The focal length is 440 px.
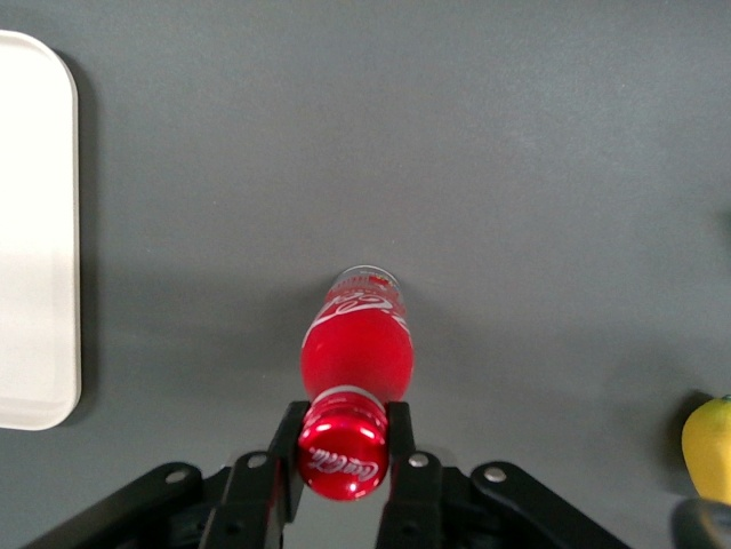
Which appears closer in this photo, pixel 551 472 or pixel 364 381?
pixel 364 381

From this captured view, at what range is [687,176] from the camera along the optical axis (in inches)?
11.57

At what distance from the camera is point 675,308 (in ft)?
1.017

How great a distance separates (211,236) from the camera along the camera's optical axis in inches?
11.88

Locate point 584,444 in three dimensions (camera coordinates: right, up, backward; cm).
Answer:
(16.0, -12.7, -32.9)

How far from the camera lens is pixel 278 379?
0.320 metres

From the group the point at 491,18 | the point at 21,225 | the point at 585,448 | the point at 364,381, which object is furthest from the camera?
the point at 585,448

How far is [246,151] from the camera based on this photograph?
29.2cm

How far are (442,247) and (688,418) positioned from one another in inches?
8.64

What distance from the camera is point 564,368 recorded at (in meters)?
0.318

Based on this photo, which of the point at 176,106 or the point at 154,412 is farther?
the point at 154,412

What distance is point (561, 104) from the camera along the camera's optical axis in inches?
11.26

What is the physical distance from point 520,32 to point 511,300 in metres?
0.175

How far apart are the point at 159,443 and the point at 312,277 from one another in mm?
174

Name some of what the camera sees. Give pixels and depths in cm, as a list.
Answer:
- bottle [356, 343]: 17.7 cm

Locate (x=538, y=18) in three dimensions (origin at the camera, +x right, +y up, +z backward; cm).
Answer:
(10.6, 16.3, -27.7)

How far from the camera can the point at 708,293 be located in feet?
1.010

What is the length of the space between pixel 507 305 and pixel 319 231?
5.57 inches
